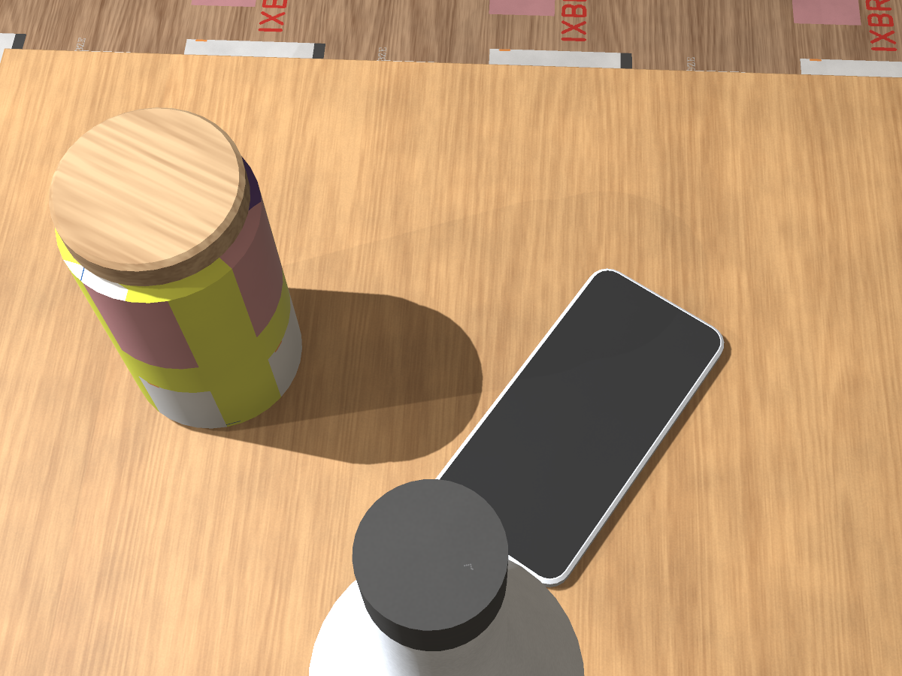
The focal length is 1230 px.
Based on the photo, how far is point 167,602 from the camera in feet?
1.77

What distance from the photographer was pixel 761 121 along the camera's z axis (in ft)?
2.13

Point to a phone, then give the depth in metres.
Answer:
[584,419], 0.566 metres

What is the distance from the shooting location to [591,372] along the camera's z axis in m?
0.58

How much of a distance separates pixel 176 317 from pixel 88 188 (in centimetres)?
5.8

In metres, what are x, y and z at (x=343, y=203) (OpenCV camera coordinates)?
(-0.055, -0.069, 0.632)

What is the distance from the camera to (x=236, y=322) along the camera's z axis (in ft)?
1.64

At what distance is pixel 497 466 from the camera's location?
556mm

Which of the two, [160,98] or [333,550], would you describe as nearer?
[333,550]

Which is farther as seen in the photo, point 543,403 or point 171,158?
point 543,403

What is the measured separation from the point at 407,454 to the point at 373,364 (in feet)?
0.16

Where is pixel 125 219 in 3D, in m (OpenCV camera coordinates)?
(-0.120, -0.044, 0.456)

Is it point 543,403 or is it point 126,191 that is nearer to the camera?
point 126,191

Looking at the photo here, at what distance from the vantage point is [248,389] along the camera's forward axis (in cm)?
54.8

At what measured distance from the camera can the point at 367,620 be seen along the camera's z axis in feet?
0.99

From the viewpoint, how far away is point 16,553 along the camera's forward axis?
1.810 feet

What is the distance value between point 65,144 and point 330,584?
283 mm

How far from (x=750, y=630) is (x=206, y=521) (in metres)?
0.24
